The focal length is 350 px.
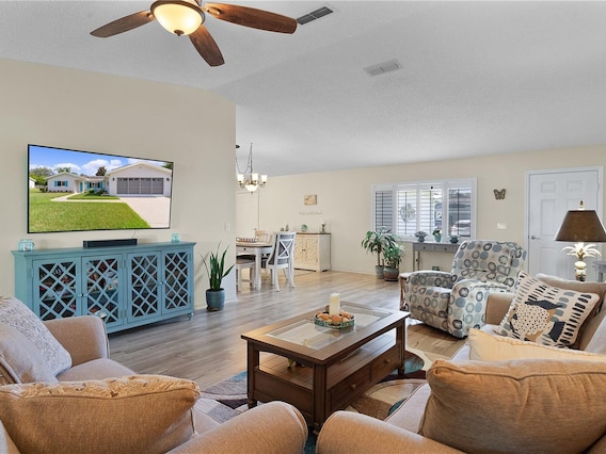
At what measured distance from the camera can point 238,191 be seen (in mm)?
10534

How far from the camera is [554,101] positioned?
4198 mm

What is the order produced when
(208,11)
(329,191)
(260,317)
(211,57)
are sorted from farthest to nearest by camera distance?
1. (329,191)
2. (260,317)
3. (211,57)
4. (208,11)

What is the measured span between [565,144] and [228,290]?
5.60 metres

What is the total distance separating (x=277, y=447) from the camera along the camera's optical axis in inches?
39.5

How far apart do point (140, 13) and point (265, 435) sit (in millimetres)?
2343

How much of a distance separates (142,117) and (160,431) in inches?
153

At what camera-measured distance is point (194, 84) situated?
4.18m

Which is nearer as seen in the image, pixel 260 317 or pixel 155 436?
pixel 155 436

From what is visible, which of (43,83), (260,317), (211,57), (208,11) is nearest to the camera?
(208,11)

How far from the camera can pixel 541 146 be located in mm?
5616

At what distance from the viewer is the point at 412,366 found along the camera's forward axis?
9.35ft

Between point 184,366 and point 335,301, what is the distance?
54.1 inches

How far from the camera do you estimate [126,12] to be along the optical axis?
267 centimetres

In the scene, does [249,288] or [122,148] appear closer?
[122,148]

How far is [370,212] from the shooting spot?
7713 mm

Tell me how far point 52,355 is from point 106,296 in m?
2.06

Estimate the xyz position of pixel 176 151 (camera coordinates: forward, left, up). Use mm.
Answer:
(4296, 1539, 917)

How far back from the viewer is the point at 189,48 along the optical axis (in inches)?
128

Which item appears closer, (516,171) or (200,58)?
(200,58)

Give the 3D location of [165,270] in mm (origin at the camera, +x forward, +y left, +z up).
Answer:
(3882, 1508, -476)

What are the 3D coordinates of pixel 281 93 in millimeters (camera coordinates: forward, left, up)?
(4374, 271, 1666)

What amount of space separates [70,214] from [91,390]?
3289 millimetres
